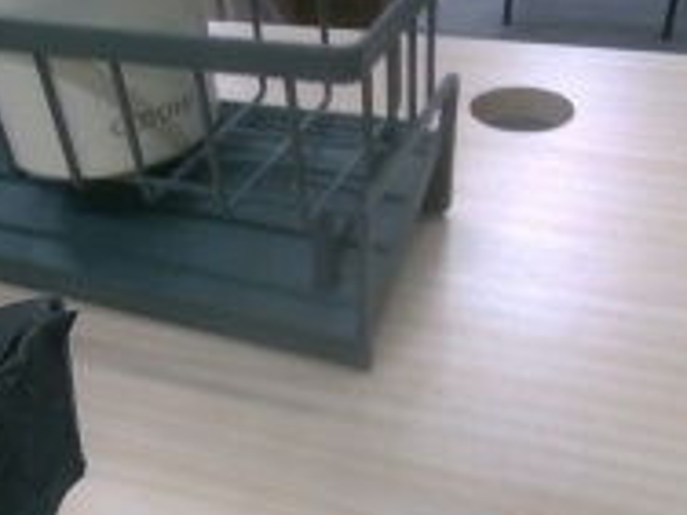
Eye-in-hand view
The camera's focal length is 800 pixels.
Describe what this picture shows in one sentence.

A dark grey wire rack with a tray base sits on a light wood-grain table, holding a whitish container with dark lettering, while part of a dark object shows at the left edge.

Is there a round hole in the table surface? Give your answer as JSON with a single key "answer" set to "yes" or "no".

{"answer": "yes"}

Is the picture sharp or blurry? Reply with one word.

Blurry

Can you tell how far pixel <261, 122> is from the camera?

Roughly 31.6 cm.

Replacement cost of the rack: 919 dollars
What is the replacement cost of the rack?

The replacement cost of the rack is 919 dollars.

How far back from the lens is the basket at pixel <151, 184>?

About 26.3 cm from the camera.

